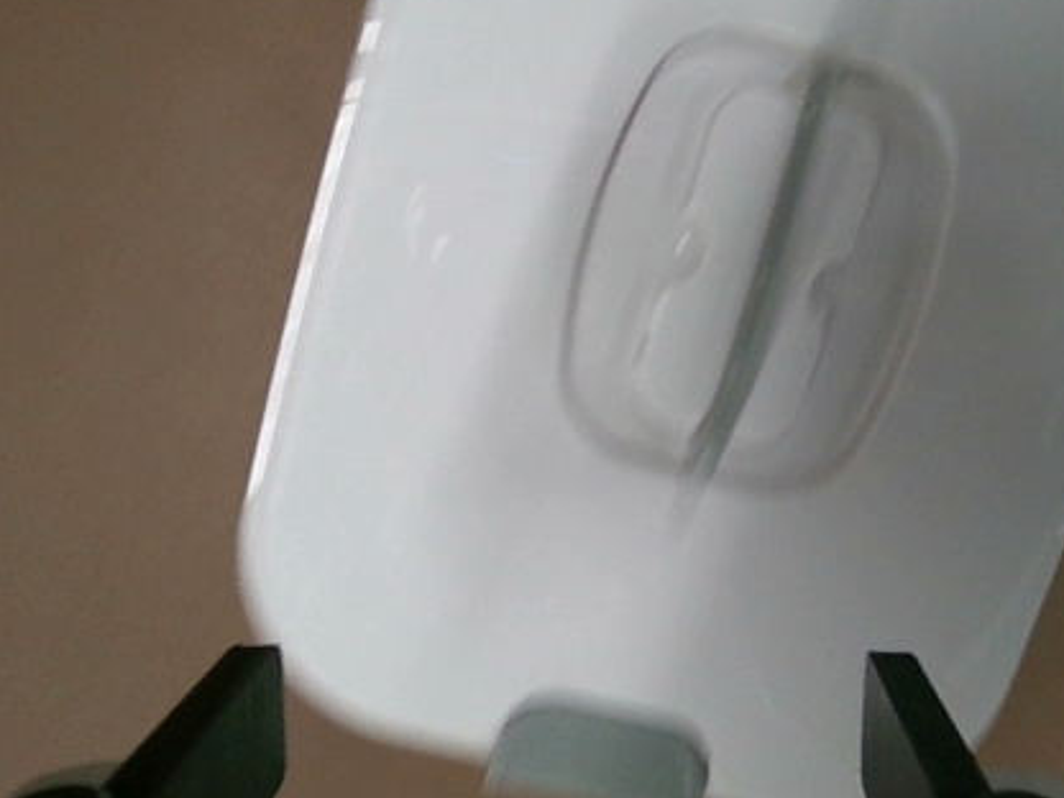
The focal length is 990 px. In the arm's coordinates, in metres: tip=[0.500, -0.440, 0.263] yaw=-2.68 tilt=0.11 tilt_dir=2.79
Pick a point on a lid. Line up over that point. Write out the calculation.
Lid: at (482, 264)
Going straight down, the gripper lands at: (571, 449)
Offset right in the image ≈ -0.022 m
Offset up in the image ≈ 0.055 m
Image right, in the arm's axes = (cos(yaw), sin(yaw)) = (cos(-2.68), sin(-2.68)) = (-0.895, -0.445)
Image up, in the arm's axes = (-sin(yaw), cos(yaw)) = (0.445, -0.895)
Move = offset right × image right + offset up × image up = -0.022 × (-0.895, -0.445) + 0.055 × (0.445, -0.895) = (0.044, -0.039) m
Target = tip + move = (0.500, -0.440) + (0.044, -0.039) = (0.544, -0.479) m
Length of the move = √(0.044² + (-0.039)²) = 0.059 m
Lined up before moving (within 0.02 m)? 0.059 ≥ 0.02, so no
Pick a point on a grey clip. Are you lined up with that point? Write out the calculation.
Grey clip: at (602, 763)
Going straight down, the gripper lands at: (571, 449)
Offset right in the image ≈ 0.006 m
Offset up in the image ≈ -0.096 m
Image right, in the arm's axes = (cos(yaw), sin(yaw)) = (cos(-2.68), sin(-2.68)) = (-0.895, -0.445)
Image up, in the arm's axes = (-sin(yaw), cos(yaw)) = (0.445, -0.895)
Move = offset right × image right + offset up × image up = 0.006 × (-0.895, -0.445) + (-0.096) × (0.445, -0.895) = (-0.048, 0.083) m
Target = tip + move = (0.500, -0.440) + (-0.048, 0.083) = (0.452, -0.357) m
Length of the move = √((-0.048)² + 0.083²) = 0.096 m
Lined up (within 0.02 m)? 0.096 ≥ 0.02, so no
